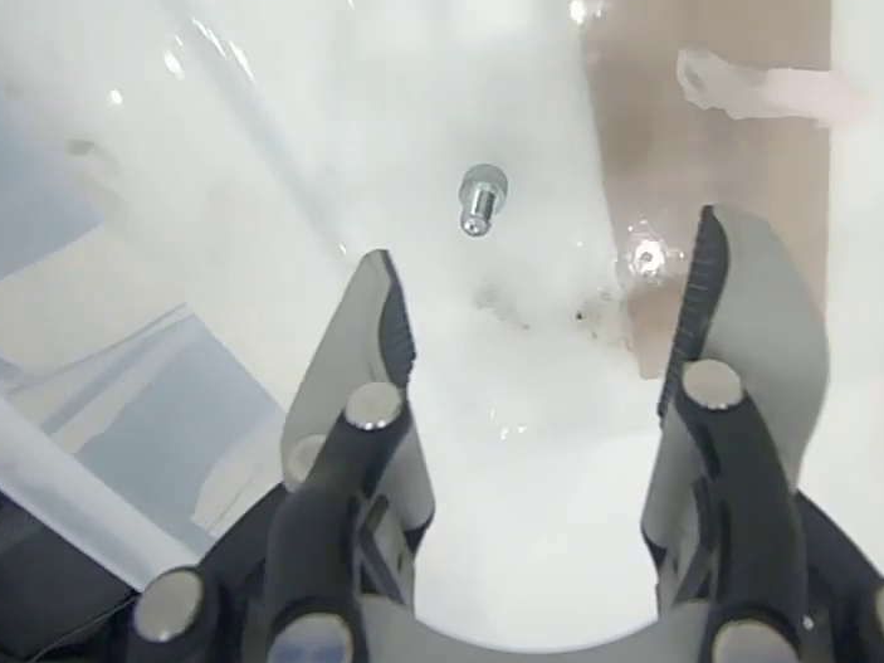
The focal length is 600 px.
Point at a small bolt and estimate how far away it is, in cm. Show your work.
Pixel: (483, 198)
Endpoints: (463, 230), (495, 166)
Apparent span = sqrt((495 - 463)^2 + (230 - 166)^2) = 72 px
Physical span ≈ 2.0 cm
Distance from the camera = focal length * physical span / apparent span = 600 * 2.0 / 72 = 16.7 cm
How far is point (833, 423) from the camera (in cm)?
22.8
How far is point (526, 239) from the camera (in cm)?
18.0
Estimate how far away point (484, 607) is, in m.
0.30
